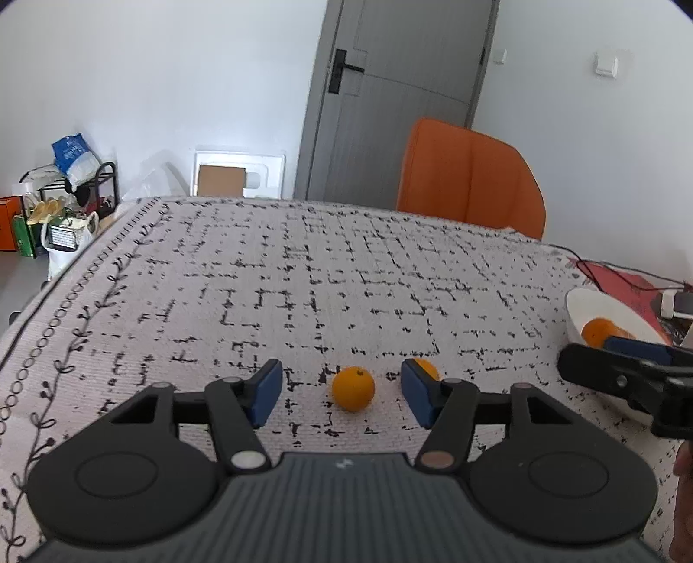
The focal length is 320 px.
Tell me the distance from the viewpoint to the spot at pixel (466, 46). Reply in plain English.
Looking through the camera, the spot at pixel (466, 46) is about 124.4 cm away.
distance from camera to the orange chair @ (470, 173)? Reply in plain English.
The camera sees the orange chair @ (470, 173) at a depth of 73.3 cm.
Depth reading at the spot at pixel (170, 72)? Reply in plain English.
Along the camera's viewing axis, the spot at pixel (170, 72) is 112.2 cm out.
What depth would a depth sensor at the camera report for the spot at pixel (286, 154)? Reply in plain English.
The range from the camera to the spot at pixel (286, 154) is 148.9 cm.
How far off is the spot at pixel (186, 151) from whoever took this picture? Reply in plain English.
The spot at pixel (186, 151) lies at roughly 137.2 cm from the camera.
